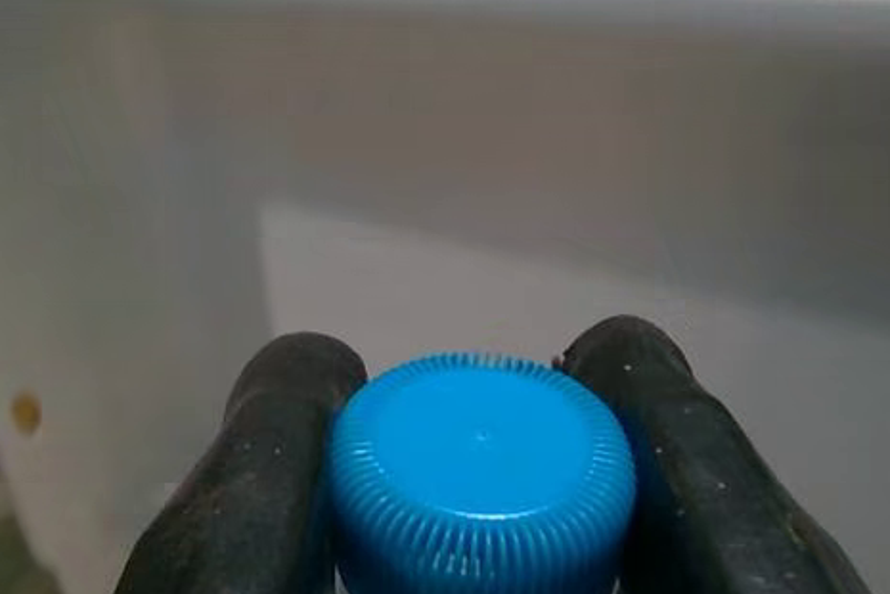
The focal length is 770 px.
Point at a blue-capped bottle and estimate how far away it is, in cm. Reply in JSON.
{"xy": [483, 474], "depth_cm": 6.8}
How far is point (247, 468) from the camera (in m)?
0.07
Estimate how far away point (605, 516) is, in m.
0.07
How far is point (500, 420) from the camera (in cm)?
7.4
